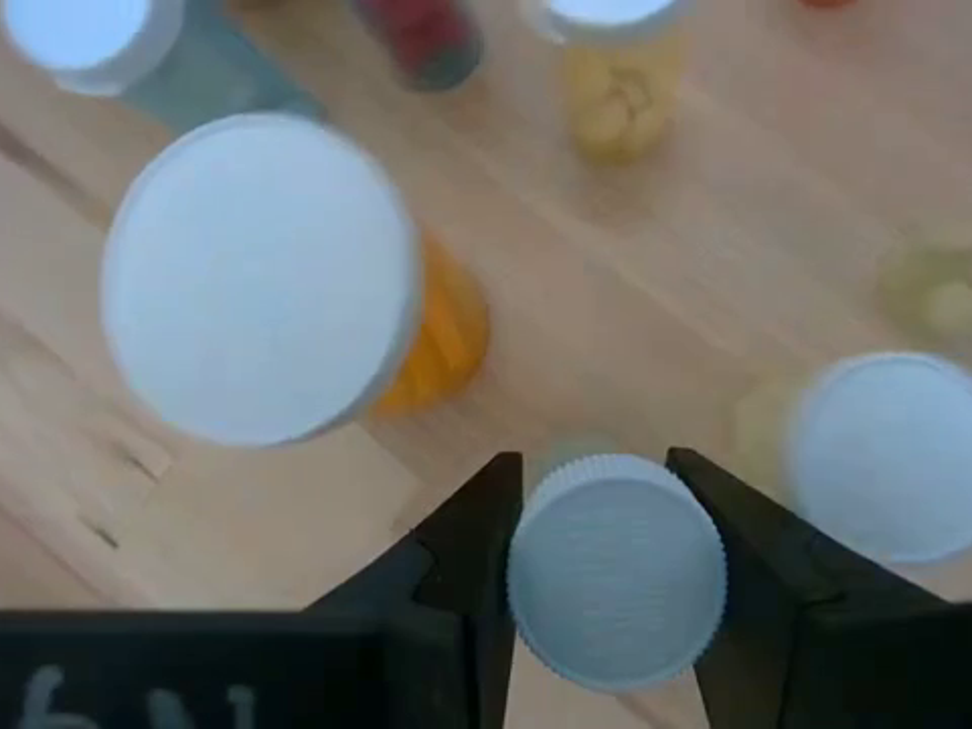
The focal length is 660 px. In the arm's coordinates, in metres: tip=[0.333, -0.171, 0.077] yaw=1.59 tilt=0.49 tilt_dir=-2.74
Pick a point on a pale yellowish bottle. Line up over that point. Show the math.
Pale yellowish bottle: pixel (904, 456)
Going straight down, the gripper lands at: (591, 478)
Gap right in the image ≈ 0.040 m
Gap up in the image ≈ 0.005 m
Image right, in the arm's axes = (cos(yaw), sin(yaw)) = (cos(1.59), sin(1.59)) = (-0.019, 1.000)
Image up, in the arm's axes = (-sin(yaw), cos(yaw)) = (-1.000, -0.019)
Move = gap right · image right + gap up · image up = 0.040 · (-0.019, 1.000) + 0.005 · (-1.000, -0.019) = (-0.006, 0.040) m
New position = tip + move = (0.333, -0.171) + (-0.006, 0.040) = (0.327, -0.131) m
Distance to move = √((-0.006)² + 0.040²) = 0.040 m
Already lined up (within 0.02 m)? 0.040 ≥ 0.02, so no
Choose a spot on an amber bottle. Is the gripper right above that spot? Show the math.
Amber bottle: pixel (284, 284)
Going straight down, the gripper lands at: (591, 478)
Gap right in the image ≈ -0.037 m
Gap up in the image ≈ 0.028 m
Image right, in the arm's axes = (cos(yaw), sin(yaw)) = (cos(1.59), sin(1.59)) = (-0.019, 1.000)
Image up, in the arm's axes = (-sin(yaw), cos(yaw)) = (-1.000, -0.019)
Move = gap right · image right + gap up · image up = -0.037 · (-0.019, 1.000) + 0.028 · (-1.000, -0.019) = (-0.027, -0.038) m
New position = tip + move = (0.333, -0.171) + (-0.027, -0.038) = (0.306, -0.209) m
Distance to move = √((-0.027)² + (-0.038)²) = 0.047 m
Lined up (within 0.02 m)? 0.047 ≥ 0.02, so no
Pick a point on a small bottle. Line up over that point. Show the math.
Small bottle: pixel (614, 568)
Going straight down, the gripper lands at: (591, 478)
Gap right in the image ≈ 0.006 m
Gap up in the image ≈ -0.008 m
Image right, in the arm's axes = (cos(yaw), sin(yaw)) = (cos(1.59), sin(1.59)) = (-0.019, 1.000)
Image up, in the arm's axes = (-sin(yaw), cos(yaw)) = (-1.000, -0.019)
Move = gap right · image right + gap up · image up = 0.006 · (-0.019, 1.000) + (-0.008) · (-1.000, -0.019) = (0.008, 0.006) m
New position = tip + move = (0.333, -0.171) + (0.008, 0.006) = (0.341, -0.165) m
Distance to move = √(0.008² + 0.006²) = 0.010 m
Already lined up (within 0.02 m)? 0.010 < 0.02, so yes
